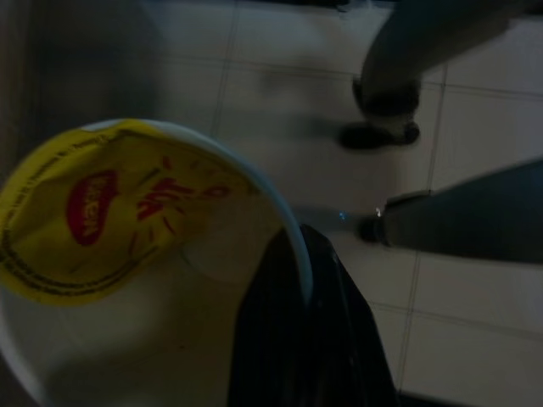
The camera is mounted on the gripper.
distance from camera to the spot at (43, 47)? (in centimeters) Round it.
around 87 cm
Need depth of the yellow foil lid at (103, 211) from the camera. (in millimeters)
around 88 mm
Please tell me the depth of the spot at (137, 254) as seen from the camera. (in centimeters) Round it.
around 11 cm
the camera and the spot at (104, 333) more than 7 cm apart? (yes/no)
yes
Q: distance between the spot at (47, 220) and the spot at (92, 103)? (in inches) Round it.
around 36 in
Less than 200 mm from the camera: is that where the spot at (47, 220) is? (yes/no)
yes
